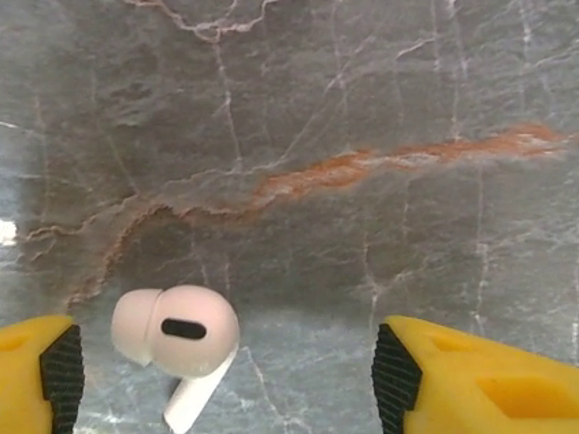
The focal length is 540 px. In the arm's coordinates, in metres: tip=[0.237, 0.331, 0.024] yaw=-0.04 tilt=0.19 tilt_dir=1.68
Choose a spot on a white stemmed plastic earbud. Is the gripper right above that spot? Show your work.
White stemmed plastic earbud: pixel (182, 329)
Going straight down, the gripper lands at: (228, 340)
Offset right in the image ≈ -0.007 m
Offset up in the image ≈ 0.006 m
Image right, in the arm's axes = (cos(yaw), sin(yaw)) = (cos(-0.04), sin(-0.04)) = (0.999, -0.040)
Image up, in the arm's axes = (-sin(yaw), cos(yaw)) = (0.040, 0.999)
Move = offset right × image right + offset up × image up = -0.007 × (0.999, -0.040) + 0.006 × (0.040, 0.999) = (-0.007, 0.006) m
Target = tip + move = (0.237, 0.331) + (-0.007, 0.006) = (0.230, 0.337) m
Length of the move = √((-0.007)² + 0.006²) = 0.009 m
Lined up (within 0.02 m)? 0.009 < 0.02, so yes
